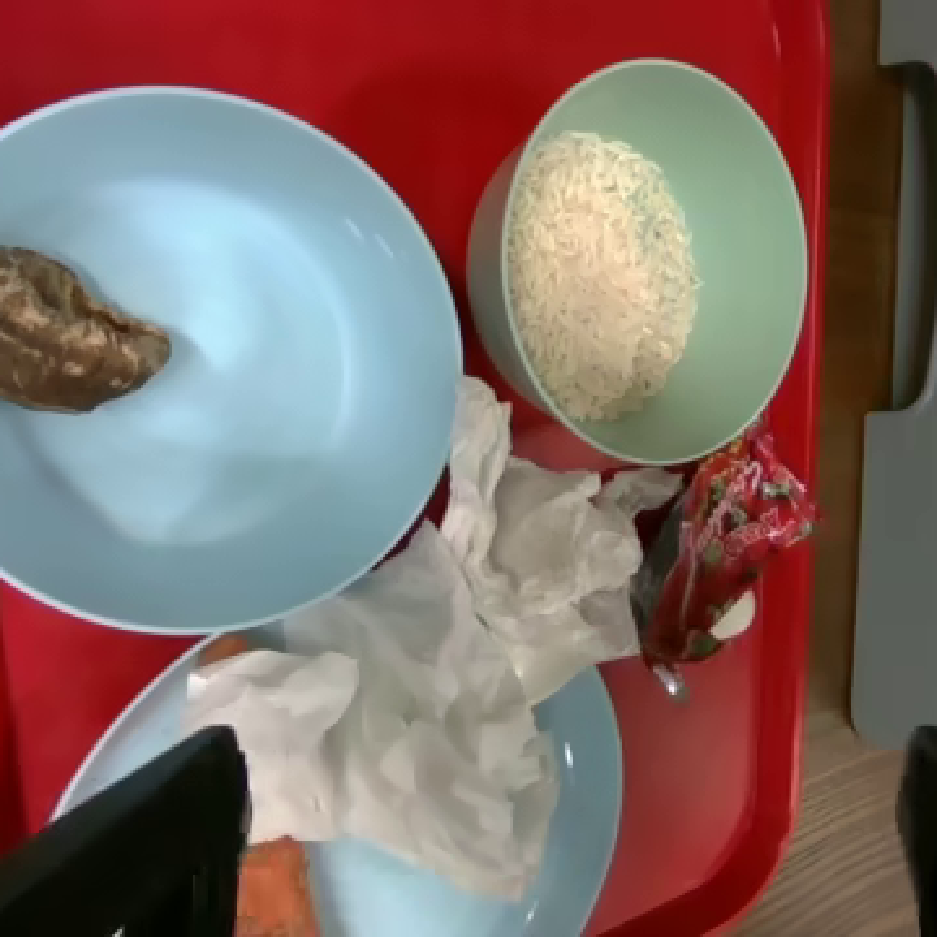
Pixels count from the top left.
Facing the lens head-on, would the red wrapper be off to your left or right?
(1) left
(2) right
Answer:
(1)
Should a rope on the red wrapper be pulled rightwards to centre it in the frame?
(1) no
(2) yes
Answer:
(1)
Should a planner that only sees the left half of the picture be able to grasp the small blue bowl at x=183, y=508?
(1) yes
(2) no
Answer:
(1)
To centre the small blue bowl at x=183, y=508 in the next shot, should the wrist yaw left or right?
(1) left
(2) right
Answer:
(1)
